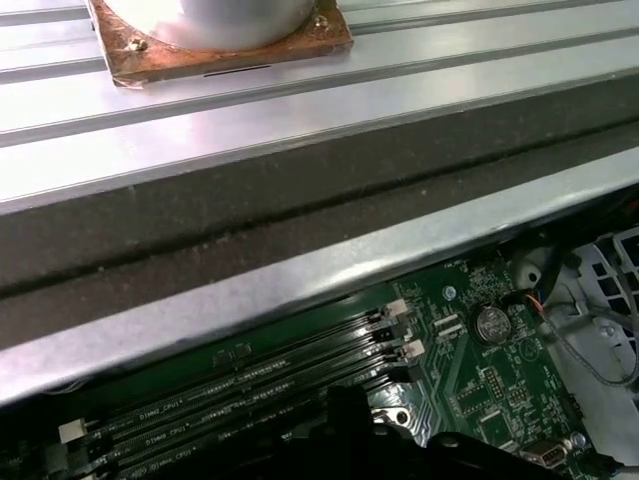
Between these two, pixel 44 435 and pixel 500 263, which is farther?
pixel 500 263

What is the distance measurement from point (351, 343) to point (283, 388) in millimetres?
39

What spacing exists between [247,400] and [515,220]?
153mm

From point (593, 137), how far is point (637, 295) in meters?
0.221

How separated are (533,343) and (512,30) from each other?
0.849ft

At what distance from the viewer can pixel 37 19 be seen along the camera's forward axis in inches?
9.38

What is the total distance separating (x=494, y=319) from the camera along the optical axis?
211 millimetres

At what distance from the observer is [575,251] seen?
0.256m

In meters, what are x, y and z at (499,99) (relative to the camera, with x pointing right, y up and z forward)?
(0.138, 0.111, 0.299)

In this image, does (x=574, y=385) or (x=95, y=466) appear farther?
(x=574, y=385)

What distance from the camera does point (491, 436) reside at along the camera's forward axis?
198 millimetres

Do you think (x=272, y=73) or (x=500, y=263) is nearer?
(x=500, y=263)

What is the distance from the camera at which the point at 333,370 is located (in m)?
0.189

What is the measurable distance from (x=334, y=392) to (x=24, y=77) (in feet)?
0.800

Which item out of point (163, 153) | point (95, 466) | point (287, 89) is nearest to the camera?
point (95, 466)

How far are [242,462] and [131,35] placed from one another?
24.8 centimetres

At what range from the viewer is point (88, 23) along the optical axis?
0.800ft

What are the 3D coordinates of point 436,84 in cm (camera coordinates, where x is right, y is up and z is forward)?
(8.7, 11.8, 29.0)

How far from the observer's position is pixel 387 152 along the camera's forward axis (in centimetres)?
5.2

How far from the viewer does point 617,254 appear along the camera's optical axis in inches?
9.08

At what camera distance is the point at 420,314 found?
0.687 feet

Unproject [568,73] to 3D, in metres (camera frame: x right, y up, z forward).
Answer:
(0.207, 0.142, 0.323)

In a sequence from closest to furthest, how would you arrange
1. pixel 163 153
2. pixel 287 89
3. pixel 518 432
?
pixel 518 432 → pixel 163 153 → pixel 287 89
